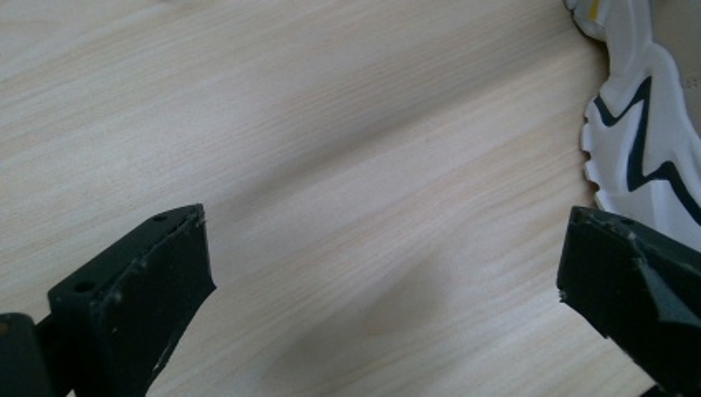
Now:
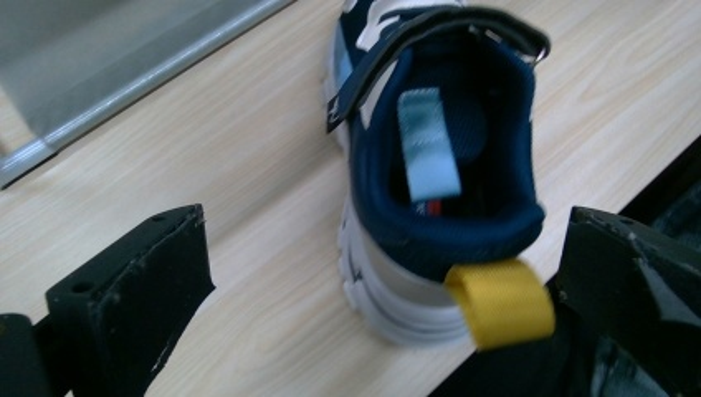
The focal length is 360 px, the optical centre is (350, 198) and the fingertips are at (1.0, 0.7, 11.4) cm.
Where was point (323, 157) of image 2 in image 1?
[551, 47]
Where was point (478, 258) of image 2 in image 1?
out of view
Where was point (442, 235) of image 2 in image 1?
out of view
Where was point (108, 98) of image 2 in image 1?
out of view
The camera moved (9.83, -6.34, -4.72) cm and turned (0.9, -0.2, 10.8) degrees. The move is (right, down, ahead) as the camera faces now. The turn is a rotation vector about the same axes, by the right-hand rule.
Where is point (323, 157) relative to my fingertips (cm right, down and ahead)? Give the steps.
Same point in image 1: (551, 47)
Lens distortion: small
Without the rotation = (551, 47) rotated by (-0.9, 0.2, -10.8) degrees = (520, 19)
Shift in x = 520 - 323 = 197 px
Pixels from centre = 520 - 350 = 170 px
Depth = (focal length * move right - pixels from centre * move ahead) / shift = (360 * 9.83 - 170 * (-4.72)) / 197 = (3538.8 - (-802.4)) / 197 = 4341.2 / 197 = 22.0 cm
Right of the camera = (x - centre x) * depth / focal length = (323 - 350) * 22.0 / 360 = -1.6 cm
Down from the camera = (y - centre y) * depth / focal length = (157 - 198) * 22.0 / 360 = -2.5 cm
From the fingertips = (right, down, depth) - fingertips = (-1.6, -2.5, 22.0) - (1.0, 0.7, 11.4) = (-2.6, -3.2, 10.6) cm
Between the fingers? no
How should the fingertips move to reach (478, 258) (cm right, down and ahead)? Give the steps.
Same point in image 1: out of view, so can't triangulate
Depth by eye: about 12.0 cm
Right of the camera = (x - centre x) * depth / focal length = (478 - 350) * 12.0 / 360 = 4.3 cm
Down from the camera = (y - centre y) * depth / focal length = (258 - 198) * 12.0 / 360 = 2.0 cm
From the fingertips = (right, down, depth) - fingertips = (4.3, 2.0, 12.0) - (1.0, 0.7, 11.4) = (3.3, 1.3, 0.6) cm
Between the fingers? maybe
